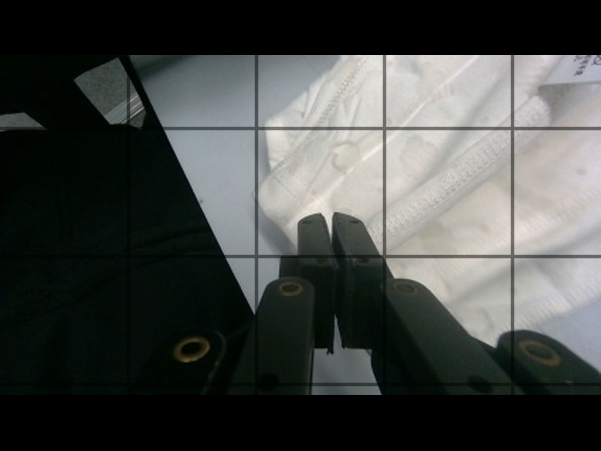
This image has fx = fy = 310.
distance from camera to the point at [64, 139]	0.27m.
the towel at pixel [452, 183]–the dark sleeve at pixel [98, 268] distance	0.22m.
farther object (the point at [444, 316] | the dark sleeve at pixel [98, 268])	The dark sleeve at pixel [98, 268].
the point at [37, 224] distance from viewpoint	0.23m.
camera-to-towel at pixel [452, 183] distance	0.12m.
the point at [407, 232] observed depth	0.13m.
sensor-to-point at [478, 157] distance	0.12m.
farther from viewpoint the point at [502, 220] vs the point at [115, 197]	The point at [115, 197].
